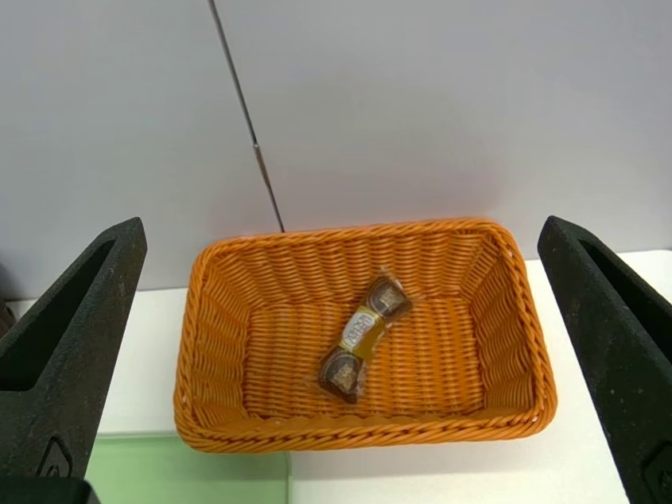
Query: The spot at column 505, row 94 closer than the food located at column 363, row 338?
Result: Yep.
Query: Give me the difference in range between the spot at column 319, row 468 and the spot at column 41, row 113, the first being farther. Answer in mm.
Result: The spot at column 319, row 468 sits 93 mm further back.
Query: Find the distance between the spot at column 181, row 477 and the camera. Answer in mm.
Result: About 458 mm.
